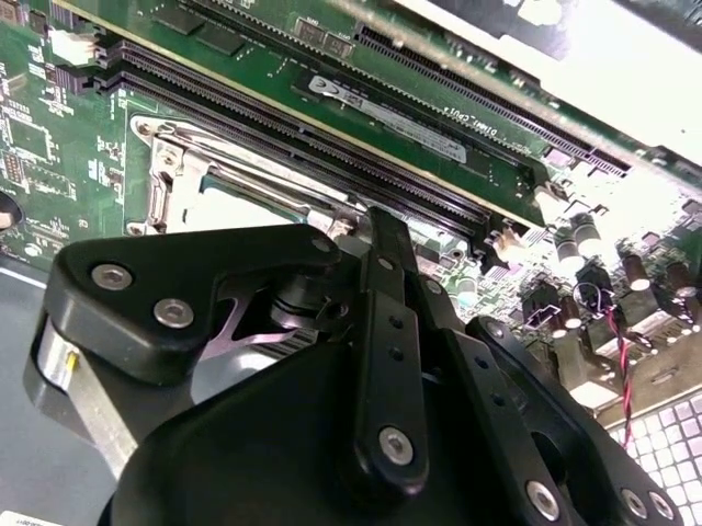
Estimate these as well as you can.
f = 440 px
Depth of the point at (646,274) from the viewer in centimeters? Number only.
15.2
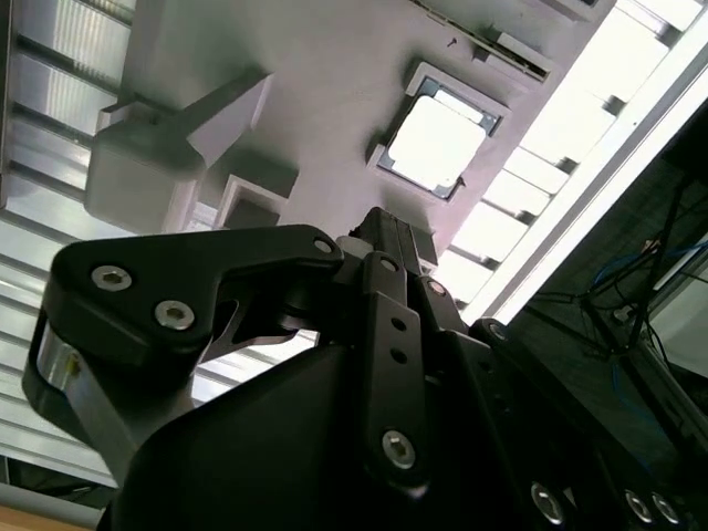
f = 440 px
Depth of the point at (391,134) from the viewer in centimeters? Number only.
25.3
